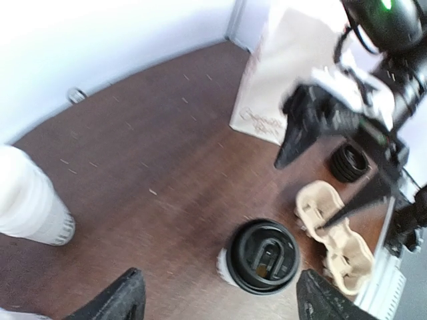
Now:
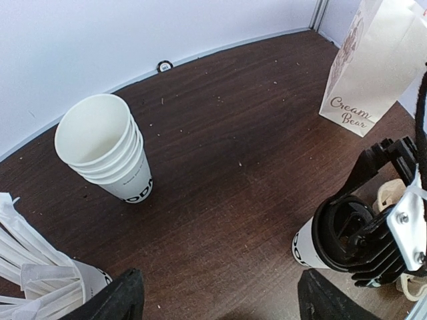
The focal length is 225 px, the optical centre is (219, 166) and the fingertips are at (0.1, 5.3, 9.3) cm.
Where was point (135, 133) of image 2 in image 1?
[41, 180]
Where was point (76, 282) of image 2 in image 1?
out of view
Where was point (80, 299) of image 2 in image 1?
out of view
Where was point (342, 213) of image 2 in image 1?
[254, 242]
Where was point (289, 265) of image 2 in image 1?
[217, 284]
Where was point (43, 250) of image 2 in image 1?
out of view
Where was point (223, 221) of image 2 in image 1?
[145, 252]
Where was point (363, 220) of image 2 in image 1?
[279, 246]
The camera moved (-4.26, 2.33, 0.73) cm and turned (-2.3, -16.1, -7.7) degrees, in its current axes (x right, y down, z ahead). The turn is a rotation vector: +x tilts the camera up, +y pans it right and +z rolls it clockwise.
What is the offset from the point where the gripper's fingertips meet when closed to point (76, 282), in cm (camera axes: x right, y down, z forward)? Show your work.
Match in image 1: out of view, so can't triangulate
Estimated depth ≈ 17.4 cm
Right of the camera ≈ -14.4 cm
Down from the camera ≈ 11.6 cm
From the fingertips = (right, down, depth) - fingertips = (-14.4, 11.6, 17.4) - (0.1, 5.3, 9.3) = (-14.5, 6.3, 8.1) cm
Between the fingers? no
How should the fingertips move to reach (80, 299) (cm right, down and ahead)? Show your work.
Match in image 1: out of view, so can't triangulate
Estimated depth ≈ 16.9 cm
Right of the camera ≈ -14.0 cm
Down from the camera ≈ 13.4 cm
From the fingertips = (right, down, depth) - fingertips = (-14.0, 13.4, 16.9) - (0.1, 5.3, 9.3) = (-14.1, 8.1, 7.6) cm
Between the fingers? no
